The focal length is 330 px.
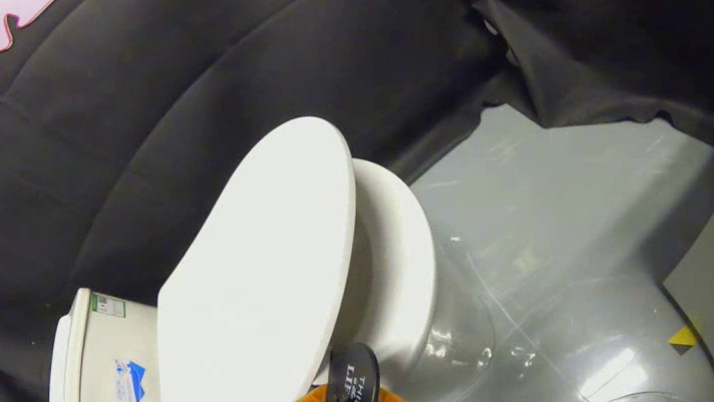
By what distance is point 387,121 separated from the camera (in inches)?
28.75

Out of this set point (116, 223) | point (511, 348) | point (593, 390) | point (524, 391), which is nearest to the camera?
point (593, 390)

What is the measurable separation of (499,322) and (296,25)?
697mm

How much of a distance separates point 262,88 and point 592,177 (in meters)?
0.632

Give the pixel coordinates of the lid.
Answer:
(257,287)

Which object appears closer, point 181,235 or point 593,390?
point 593,390

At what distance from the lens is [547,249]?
48.0cm

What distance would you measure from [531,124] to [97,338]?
947 mm

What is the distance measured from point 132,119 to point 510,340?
787 millimetres

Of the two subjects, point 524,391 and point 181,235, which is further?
point 181,235

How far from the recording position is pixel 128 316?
42.7cm

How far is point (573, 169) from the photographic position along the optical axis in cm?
52.5

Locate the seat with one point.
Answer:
[397, 272]

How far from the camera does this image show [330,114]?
0.667m

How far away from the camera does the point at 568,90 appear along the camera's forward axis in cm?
62.7

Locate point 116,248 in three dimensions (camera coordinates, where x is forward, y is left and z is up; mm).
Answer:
(600, 548, -94)

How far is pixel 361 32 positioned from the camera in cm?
58.6

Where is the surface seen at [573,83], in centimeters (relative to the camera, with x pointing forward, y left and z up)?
(60.5, -49.8, 34.8)

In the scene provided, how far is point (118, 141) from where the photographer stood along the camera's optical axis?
50.2cm
